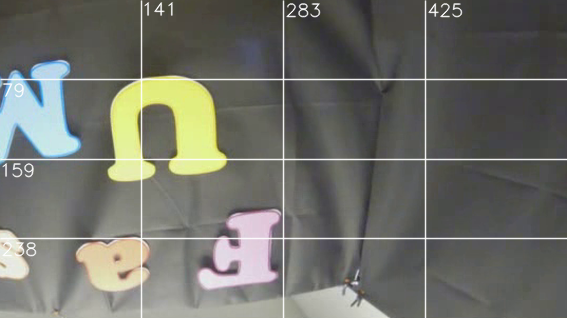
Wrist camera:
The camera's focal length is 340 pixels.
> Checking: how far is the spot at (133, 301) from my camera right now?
1.075 m.
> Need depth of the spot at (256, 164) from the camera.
1.054 m.
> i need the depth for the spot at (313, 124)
1.093 m.
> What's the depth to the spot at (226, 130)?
0.979 m.
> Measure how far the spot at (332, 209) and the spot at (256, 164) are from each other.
0.370 m.
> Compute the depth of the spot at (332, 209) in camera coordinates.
1.228 m.
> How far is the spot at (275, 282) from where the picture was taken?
1.258 m.
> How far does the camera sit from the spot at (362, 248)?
1.337 m.
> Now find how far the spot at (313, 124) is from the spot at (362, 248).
0.636 m.
